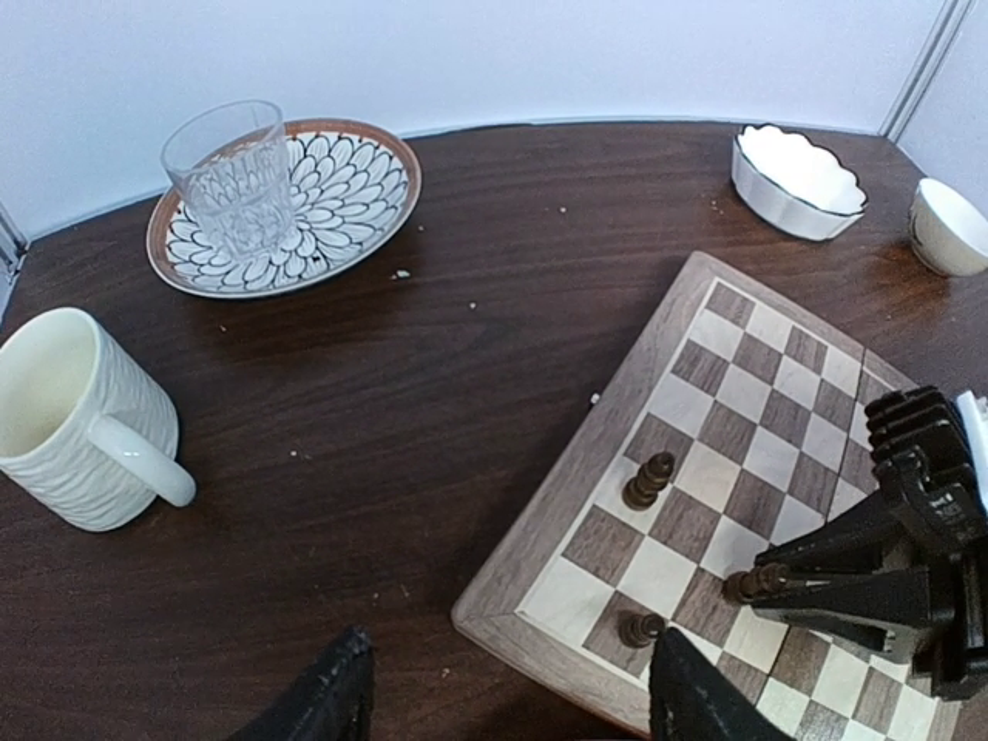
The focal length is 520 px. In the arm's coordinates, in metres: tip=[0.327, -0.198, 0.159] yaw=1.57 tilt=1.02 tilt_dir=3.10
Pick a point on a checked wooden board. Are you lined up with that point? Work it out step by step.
Checked wooden board: at (735, 382)
Spot straight below the gripper: (489, 677)
Gap right in the image ~ 0.137 m
Gap up in the image ~ 0.153 m
Image right, in the arm's axes = (cos(yaw), sin(yaw)) = (cos(1.57), sin(1.57)) = (0.001, 1.000)
Image up, in the arm's axes = (-sin(yaw), cos(yaw)) = (-1.000, 0.001)
Move = gap right * image right + gap up * image up = 0.137 * (0.001, 1.000) + 0.153 * (-1.000, 0.001) = (-0.153, 0.137) m
New position = tip + move = (0.327, -0.198) + (-0.153, 0.137) = (0.174, -0.061) m
Length of the move = sqrt((-0.153)**2 + 0.137**2) = 0.205 m
Lined up (within 0.02 m)? 0.205 >= 0.02, so no
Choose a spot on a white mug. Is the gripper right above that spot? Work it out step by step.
White mug: at (87, 423)
Spot straight below the gripper: (489, 677)
Gap right in the image ~ -0.190 m
Gap up in the image ~ 0.077 m
Image right, in the arm's axes = (cos(yaw), sin(yaw)) = (cos(1.57), sin(1.57)) = (0.001, 1.000)
Image up, in the arm's axes = (-sin(yaw), cos(yaw)) = (-1.000, 0.001)
Move = gap right * image right + gap up * image up = -0.190 * (0.001, 1.000) + 0.077 * (-1.000, 0.001) = (-0.077, -0.190) m
New position = tip + move = (0.327, -0.198) + (-0.077, -0.190) = (0.250, -0.388) m
Length of the move = sqrt((-0.077)**2 + (-0.190)**2) = 0.205 m
Lined up (within 0.02 m)? 0.205 >= 0.02, so no
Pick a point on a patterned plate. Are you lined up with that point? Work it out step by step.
Patterned plate: at (355, 176)
Spot straight below the gripper: (489, 677)
Gap right in the image ~ -0.119 m
Gap up in the image ~ 0.340 m
Image right, in the arm's axes = (cos(yaw), sin(yaw)) = (cos(1.57), sin(1.57)) = (0.001, 1.000)
Image up, in the arm's axes = (-sin(yaw), cos(yaw)) = (-1.000, 0.001)
Move = gap right * image right + gap up * image up = -0.119 * (0.001, 1.000) + 0.340 * (-1.000, 0.001) = (-0.340, -0.119) m
New position = tip + move = (0.327, -0.198) + (-0.340, -0.119) = (-0.013, -0.317) m
Length of the move = sqrt((-0.340)**2 + (-0.119)**2) = 0.360 m
Lined up (within 0.02 m)? 0.360 >= 0.02, so no
